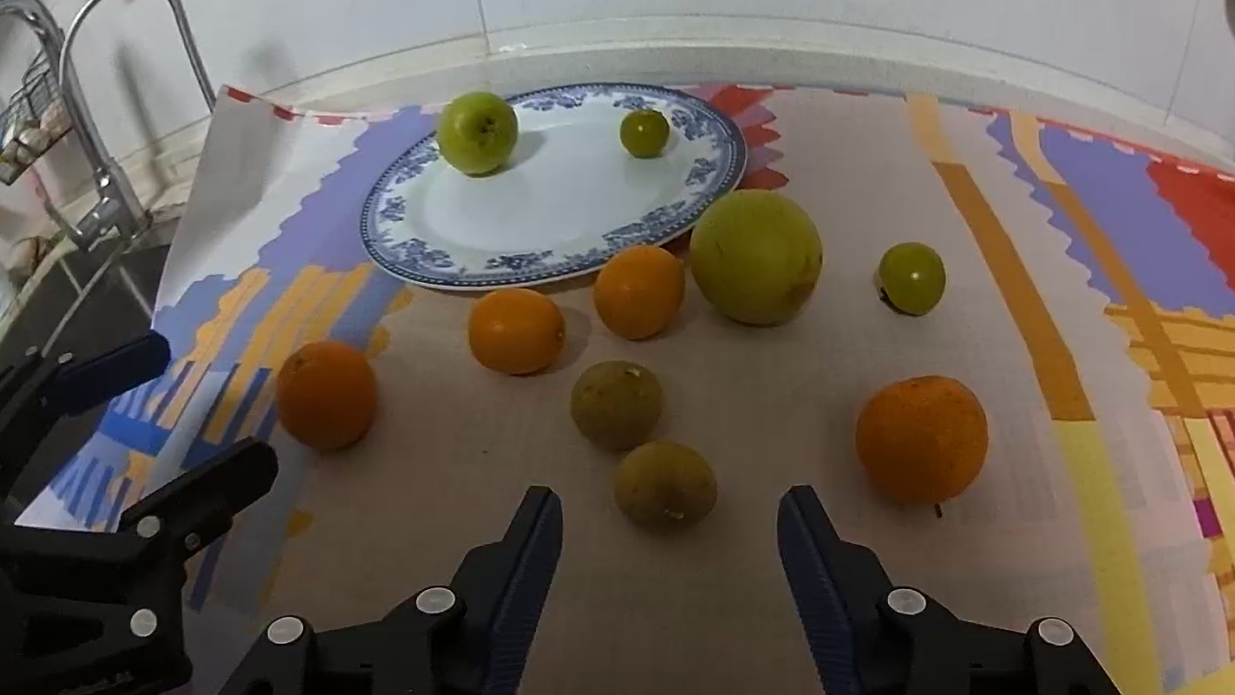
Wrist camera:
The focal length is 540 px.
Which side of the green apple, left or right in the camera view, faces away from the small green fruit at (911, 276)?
left
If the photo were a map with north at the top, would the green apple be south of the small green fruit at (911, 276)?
no
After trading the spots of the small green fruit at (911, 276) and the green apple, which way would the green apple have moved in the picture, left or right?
right
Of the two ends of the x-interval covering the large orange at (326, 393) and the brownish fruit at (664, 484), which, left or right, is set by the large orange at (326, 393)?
left
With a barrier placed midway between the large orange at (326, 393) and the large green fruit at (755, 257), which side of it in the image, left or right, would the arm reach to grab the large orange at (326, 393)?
left
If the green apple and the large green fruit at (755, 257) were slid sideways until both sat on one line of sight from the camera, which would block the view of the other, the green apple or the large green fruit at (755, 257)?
the large green fruit
